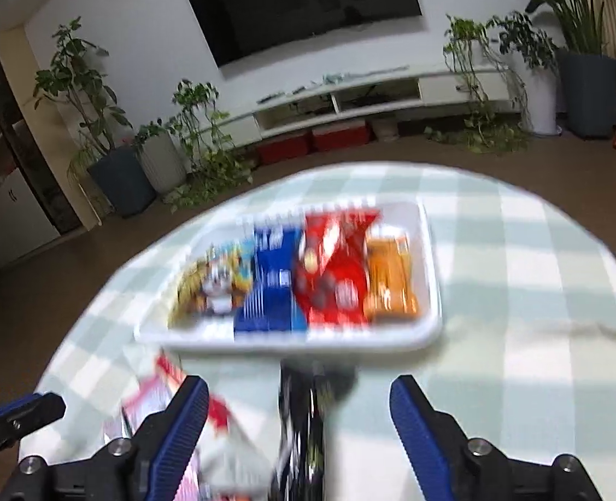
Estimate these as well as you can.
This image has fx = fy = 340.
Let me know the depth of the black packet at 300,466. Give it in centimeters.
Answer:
It's 14.4 centimeters away.
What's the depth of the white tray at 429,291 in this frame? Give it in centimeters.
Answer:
It's about 22.6 centimeters away.
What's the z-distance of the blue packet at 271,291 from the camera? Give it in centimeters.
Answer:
Approximately 26.0 centimeters.
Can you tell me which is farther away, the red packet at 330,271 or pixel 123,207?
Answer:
It would be pixel 123,207.
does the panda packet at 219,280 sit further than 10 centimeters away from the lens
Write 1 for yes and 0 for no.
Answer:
1
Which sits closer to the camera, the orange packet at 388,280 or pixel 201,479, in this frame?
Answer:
Should be pixel 201,479.
